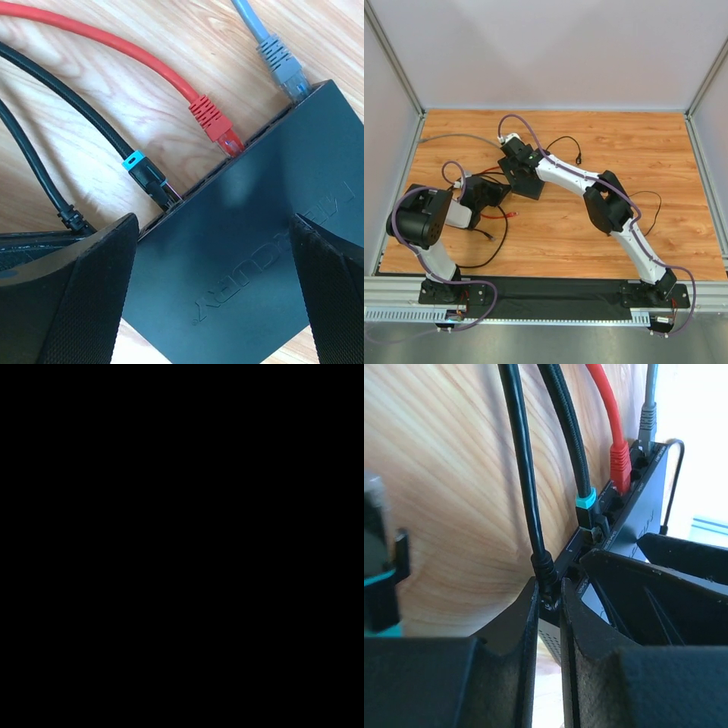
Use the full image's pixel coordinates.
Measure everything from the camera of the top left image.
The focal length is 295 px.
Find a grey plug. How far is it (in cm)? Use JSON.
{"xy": [281, 61], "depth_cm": 14.1}
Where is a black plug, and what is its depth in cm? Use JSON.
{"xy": [70, 217], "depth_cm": 14.8}
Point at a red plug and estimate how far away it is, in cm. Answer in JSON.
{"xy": [212, 121], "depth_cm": 14.4}
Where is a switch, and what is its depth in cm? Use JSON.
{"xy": [295, 174], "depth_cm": 14.4}
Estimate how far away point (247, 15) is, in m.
0.148
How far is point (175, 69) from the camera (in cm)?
15.3
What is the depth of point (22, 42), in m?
0.144
